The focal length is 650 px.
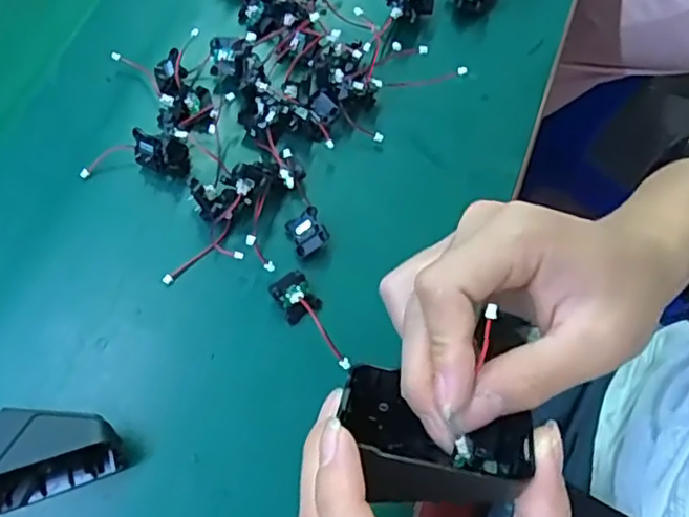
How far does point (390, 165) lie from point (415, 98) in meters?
0.051

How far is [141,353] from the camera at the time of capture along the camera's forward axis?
13.44 inches

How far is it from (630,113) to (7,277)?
109.7 centimetres

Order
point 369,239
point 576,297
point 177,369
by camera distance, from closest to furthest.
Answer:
point 576,297 < point 177,369 < point 369,239

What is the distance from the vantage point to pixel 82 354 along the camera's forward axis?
338 millimetres

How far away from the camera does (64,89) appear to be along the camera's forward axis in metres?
0.406

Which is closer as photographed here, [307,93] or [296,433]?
[296,433]

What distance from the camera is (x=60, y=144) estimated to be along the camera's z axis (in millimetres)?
388

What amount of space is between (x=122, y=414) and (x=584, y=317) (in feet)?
0.742

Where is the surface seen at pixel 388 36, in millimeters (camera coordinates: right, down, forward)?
(29, -149, 433)

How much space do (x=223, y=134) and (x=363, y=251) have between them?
0.117 meters

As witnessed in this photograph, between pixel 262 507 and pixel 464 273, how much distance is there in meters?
0.172

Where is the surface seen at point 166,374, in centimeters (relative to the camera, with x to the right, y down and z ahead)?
(-9.3, 6.1, 33.9)

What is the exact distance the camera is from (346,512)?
201 millimetres

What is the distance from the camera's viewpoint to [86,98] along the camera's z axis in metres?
0.401

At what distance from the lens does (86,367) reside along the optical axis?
33.6 cm

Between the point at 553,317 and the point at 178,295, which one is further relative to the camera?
the point at 178,295

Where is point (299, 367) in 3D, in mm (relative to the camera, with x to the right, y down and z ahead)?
(-24, 58, 351)

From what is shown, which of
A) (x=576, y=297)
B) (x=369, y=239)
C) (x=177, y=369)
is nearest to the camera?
(x=576, y=297)

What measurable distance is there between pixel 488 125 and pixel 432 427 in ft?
0.759

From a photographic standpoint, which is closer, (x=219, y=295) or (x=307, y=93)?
(x=219, y=295)

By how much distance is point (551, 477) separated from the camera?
0.231 m

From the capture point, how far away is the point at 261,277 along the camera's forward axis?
0.356m
